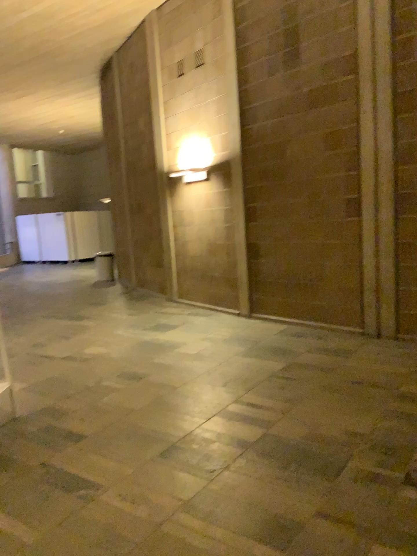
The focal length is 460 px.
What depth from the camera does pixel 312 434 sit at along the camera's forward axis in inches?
120

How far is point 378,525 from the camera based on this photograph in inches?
84.5

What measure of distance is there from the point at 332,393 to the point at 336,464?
1.08 metres

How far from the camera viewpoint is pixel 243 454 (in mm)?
2850

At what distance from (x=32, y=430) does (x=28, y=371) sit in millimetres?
1463

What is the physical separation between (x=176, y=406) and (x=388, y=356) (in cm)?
218

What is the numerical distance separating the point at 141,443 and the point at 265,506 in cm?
104

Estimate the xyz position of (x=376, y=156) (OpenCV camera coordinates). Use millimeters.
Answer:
(1776, -1220, 4867)

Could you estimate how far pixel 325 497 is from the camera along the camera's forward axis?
2.37 metres

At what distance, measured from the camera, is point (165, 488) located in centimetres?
253

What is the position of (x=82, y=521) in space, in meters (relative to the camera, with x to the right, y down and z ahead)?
(-0.62, 1.24, 2.30)

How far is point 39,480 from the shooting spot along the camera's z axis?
2.69 m

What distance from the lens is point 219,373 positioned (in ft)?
14.2

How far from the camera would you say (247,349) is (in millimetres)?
4957

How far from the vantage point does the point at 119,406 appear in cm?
370

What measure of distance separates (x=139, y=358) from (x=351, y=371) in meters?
2.17

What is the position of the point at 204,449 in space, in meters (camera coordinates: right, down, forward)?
(-0.02, 1.13, 2.93)
